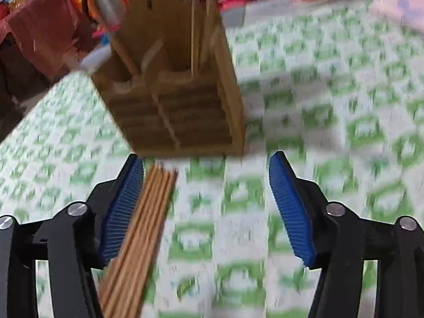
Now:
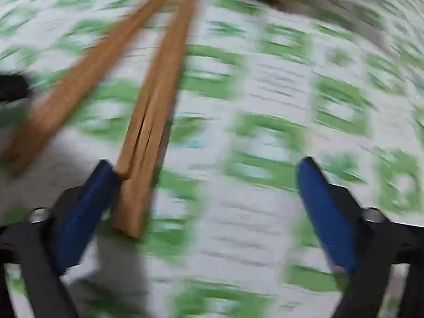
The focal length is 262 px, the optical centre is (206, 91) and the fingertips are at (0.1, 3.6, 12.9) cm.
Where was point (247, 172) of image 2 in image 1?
[228, 301]
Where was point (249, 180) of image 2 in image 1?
[230, 305]
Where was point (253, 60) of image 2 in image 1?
[220, 222]
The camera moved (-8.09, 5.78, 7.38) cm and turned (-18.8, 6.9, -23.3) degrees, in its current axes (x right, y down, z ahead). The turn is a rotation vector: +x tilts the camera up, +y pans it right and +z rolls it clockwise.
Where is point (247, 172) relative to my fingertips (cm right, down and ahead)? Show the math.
Same point in image 1: (228, 301)
Lens distortion: too large to triangulate
Depth ≈ 12.7 cm
Right of the camera ≈ 2.0 cm
Down from the camera ≈ 4.1 cm
From the fingertips = (right, down, depth) - fingertips = (2.0, 4.1, 12.7) - (0.1, 3.6, 12.9) = (1.9, 0.5, -0.2) cm
Between the fingers? yes
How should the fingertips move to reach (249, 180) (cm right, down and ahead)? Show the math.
Same point in image 1: (230, 305)
Lens distortion: too large to triangulate
Depth ≈ 12.4 cm
Right of the camera ≈ 2.1 cm
Down from the camera ≈ 4.4 cm
From the fingertips = (right, down, depth) - fingertips = (2.1, 4.4, 12.4) - (0.1, 3.6, 12.9) = (2.0, 0.8, -0.5) cm
Between the fingers? yes
